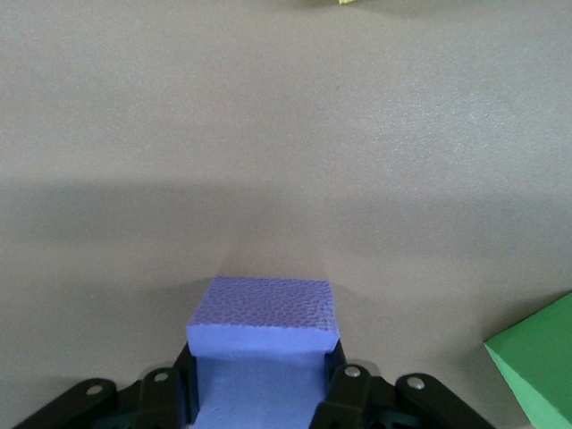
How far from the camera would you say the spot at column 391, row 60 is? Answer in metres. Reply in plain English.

From the viewpoint of this photo, the spot at column 391, row 60 is 0.167 meters away.

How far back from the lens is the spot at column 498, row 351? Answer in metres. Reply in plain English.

The z-distance from the camera to the spot at column 498, row 351 is 0.177 meters.

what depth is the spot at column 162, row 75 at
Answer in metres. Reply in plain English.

The camera is separated from the spot at column 162, row 75 by 0.169 meters.

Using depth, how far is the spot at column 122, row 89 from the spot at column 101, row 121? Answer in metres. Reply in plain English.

The vector from the spot at column 122, row 89 to the spot at column 101, row 121 has a length of 0.019 meters.

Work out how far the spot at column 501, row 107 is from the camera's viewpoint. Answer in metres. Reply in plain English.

The spot at column 501, row 107 appears at a camera distance of 0.170 meters.

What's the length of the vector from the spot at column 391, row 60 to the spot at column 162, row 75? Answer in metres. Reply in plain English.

The actual distance between the spot at column 391, row 60 and the spot at column 162, row 75 is close to 0.113 meters.

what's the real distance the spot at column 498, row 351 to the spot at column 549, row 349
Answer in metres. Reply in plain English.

A string stretched from the spot at column 498, row 351 to the spot at column 549, row 349 would measure 0.022 meters.

